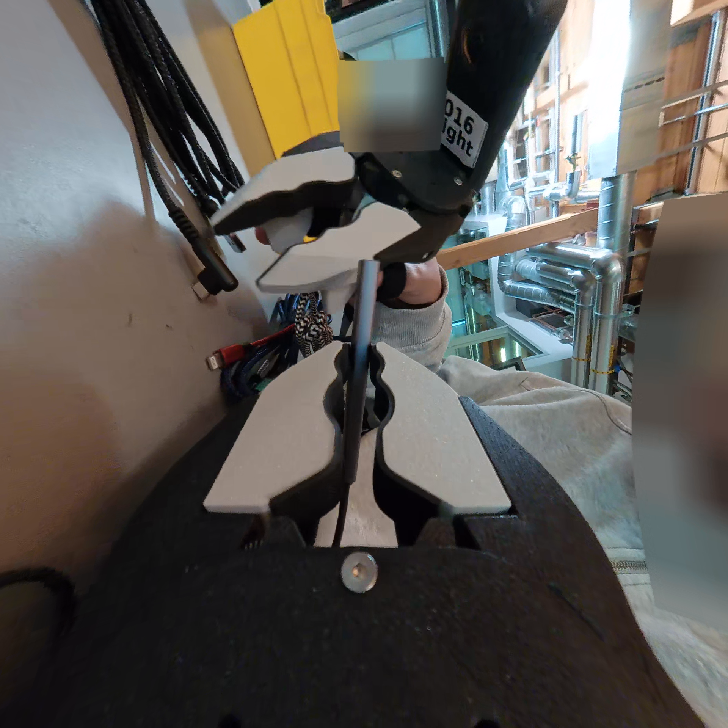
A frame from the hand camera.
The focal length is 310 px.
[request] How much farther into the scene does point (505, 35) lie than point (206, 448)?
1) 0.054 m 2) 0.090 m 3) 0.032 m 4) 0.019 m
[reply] 1
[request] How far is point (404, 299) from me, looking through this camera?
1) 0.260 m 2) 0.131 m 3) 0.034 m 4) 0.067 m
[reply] 1
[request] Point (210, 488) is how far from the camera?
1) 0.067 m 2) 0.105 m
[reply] 1
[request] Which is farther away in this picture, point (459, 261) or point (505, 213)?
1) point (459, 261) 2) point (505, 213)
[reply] 2
